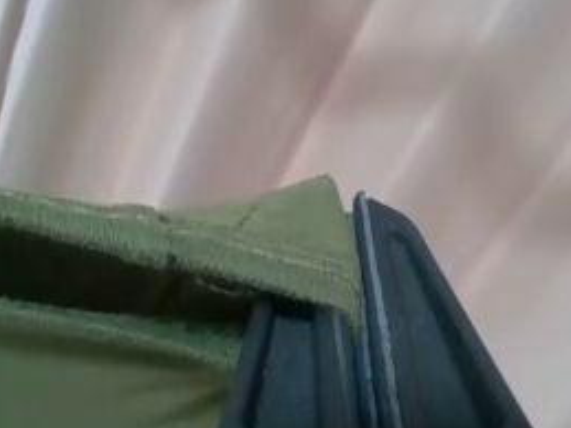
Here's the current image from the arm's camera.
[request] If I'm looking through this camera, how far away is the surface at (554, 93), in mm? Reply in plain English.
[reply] About 535 millimetres from the camera.
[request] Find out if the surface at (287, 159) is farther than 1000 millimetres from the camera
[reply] No
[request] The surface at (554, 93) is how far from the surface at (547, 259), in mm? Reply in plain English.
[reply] Roughly 133 millimetres in a straight line.
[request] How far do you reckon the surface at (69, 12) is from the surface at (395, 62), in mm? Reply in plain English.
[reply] roughly 265 millimetres
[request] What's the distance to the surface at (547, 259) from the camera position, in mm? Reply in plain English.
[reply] I'd say 579 millimetres.
